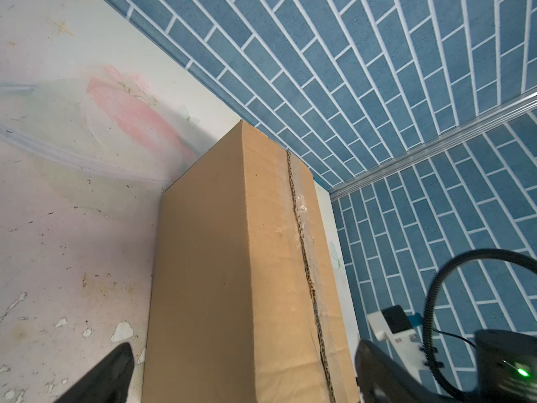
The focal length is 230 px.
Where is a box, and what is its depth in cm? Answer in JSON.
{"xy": [234, 343], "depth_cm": 15.0}
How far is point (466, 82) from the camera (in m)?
0.537
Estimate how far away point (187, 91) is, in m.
0.445
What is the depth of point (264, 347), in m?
0.143
